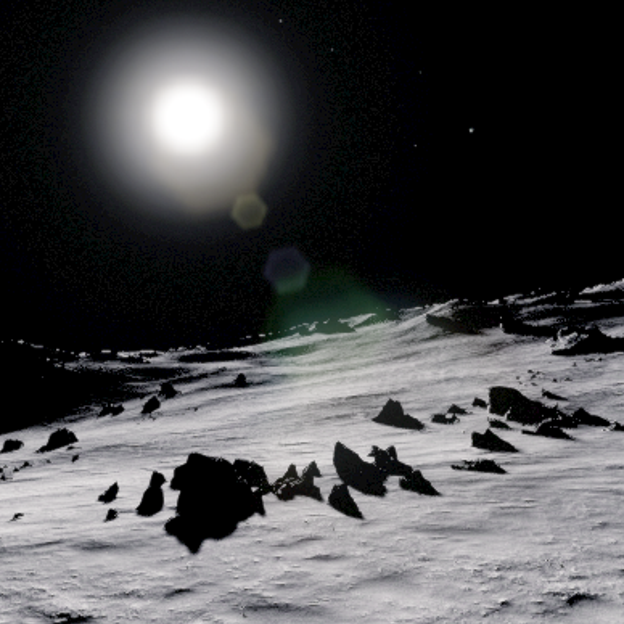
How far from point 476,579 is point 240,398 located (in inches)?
1937

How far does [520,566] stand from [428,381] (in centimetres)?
3962

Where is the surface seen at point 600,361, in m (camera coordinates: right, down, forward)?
(23.70, 3.76, 46.37)

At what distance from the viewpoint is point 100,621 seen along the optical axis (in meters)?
6.28

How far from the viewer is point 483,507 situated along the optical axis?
11.2m

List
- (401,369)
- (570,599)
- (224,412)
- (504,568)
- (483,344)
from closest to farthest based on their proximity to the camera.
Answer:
(570,599) < (504,568) < (224,412) < (401,369) < (483,344)

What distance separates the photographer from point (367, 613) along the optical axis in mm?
6476

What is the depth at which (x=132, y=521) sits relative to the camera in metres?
11.2

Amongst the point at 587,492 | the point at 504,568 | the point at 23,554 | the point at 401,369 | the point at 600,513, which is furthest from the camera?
the point at 401,369

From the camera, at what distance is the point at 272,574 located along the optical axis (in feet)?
25.4

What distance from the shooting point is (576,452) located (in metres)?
17.2

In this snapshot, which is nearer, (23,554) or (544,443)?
(23,554)

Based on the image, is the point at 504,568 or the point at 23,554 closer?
the point at 504,568

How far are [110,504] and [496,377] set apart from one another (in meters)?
35.9

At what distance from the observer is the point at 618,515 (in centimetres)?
1030

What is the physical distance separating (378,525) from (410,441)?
12.4 metres

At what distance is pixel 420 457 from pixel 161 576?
1195 cm

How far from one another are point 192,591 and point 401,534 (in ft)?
12.7

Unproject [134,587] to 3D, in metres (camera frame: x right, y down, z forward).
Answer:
(-2.43, 3.65, 7.30)

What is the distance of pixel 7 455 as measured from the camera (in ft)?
111

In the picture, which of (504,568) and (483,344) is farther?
(483,344)

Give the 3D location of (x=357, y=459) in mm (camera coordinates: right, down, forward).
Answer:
(1149, 3931, 14980)

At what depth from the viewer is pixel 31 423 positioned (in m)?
64.6
